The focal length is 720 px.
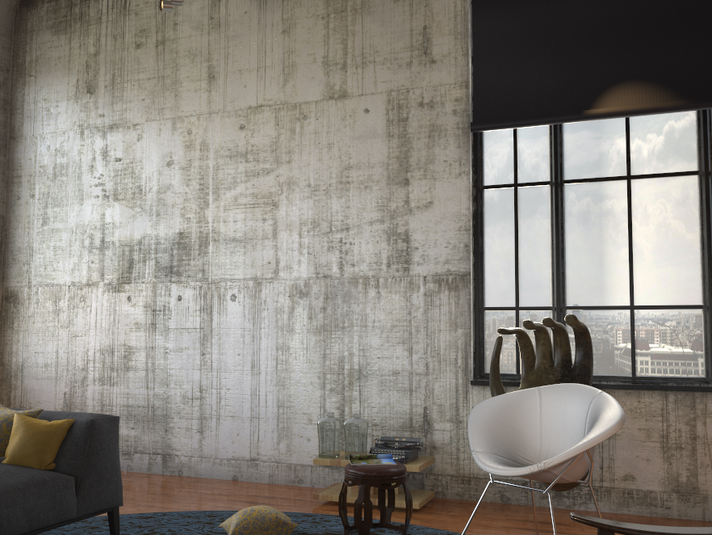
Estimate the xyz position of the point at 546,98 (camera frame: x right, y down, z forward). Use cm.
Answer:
(156, -139, 589)

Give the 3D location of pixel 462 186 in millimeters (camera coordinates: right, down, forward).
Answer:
(902, -689, 6094)

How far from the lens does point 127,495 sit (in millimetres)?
5911

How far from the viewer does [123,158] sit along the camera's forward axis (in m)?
7.40

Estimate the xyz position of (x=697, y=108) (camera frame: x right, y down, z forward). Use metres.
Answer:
(2.56, -1.19, 5.38)

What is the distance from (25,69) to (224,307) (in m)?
3.72

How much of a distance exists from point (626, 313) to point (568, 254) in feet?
2.10

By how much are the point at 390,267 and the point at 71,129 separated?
154 inches

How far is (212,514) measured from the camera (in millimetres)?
5282

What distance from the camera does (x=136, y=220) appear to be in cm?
727

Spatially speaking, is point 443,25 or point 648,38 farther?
point 443,25

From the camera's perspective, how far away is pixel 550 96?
19.3 ft

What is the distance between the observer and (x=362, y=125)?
6.48m

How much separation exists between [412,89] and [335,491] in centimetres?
349

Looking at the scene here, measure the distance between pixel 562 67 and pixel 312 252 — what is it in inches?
104

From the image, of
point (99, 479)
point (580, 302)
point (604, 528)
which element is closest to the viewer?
point (604, 528)

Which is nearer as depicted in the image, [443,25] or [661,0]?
[661,0]

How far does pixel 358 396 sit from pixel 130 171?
333cm

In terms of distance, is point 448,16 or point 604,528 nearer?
point 604,528

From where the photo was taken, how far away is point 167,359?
698 cm

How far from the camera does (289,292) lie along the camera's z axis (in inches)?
259

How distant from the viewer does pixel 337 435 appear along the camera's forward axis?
575 centimetres

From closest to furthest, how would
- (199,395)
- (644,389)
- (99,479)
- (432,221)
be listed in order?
(99,479)
(644,389)
(432,221)
(199,395)
